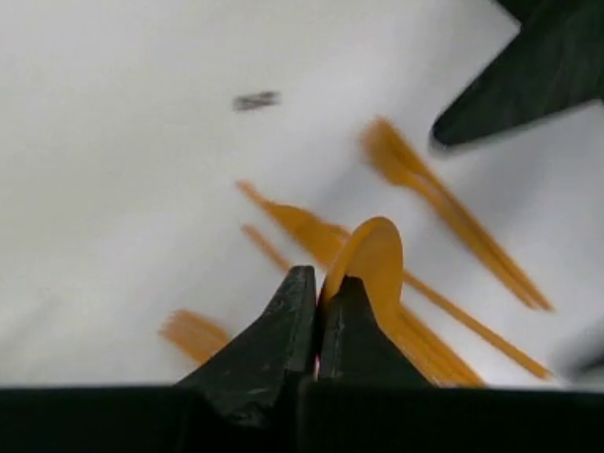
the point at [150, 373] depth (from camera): 34.9 cm.
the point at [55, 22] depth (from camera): 38.4 cm.
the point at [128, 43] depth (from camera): 39.5 cm.
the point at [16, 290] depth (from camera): 34.0 cm.
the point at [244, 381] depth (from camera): 8.3 cm.
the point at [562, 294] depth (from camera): 45.0 cm.
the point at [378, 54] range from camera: 45.3 cm.
